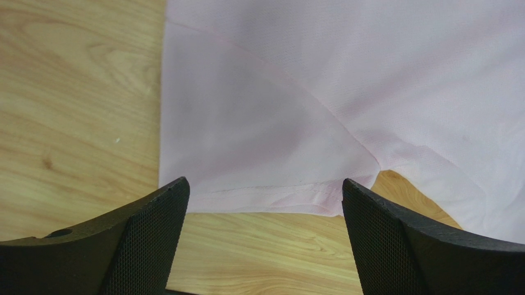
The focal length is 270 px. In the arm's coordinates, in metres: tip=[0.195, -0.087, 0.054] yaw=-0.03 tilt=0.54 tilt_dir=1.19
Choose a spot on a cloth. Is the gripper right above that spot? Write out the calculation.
Cloth: at (325, 91)
Where the gripper would land: (251, 151)
Offset right in the picture ~ 0.053 m
Offset up in the picture ~ 0.043 m
Picture right, in the arm's axes = (cos(yaw), sin(yaw)) = (cos(-0.03), sin(-0.03)) = (1.000, -0.030)
Picture up, in the arm's axes = (-sin(yaw), cos(yaw)) = (0.030, 1.000)
Move = offset right * picture right + offset up * picture up = 0.053 * (1.000, -0.030) + 0.043 * (0.030, 1.000) = (0.054, 0.041) m
Target = tip + move = (0.195, -0.087) + (0.054, 0.041) = (0.249, -0.046) m
Length of the move = sqrt(0.054**2 + 0.041**2) = 0.068 m
Lined up (within 0.02 m)? 0.068 >= 0.02, so no
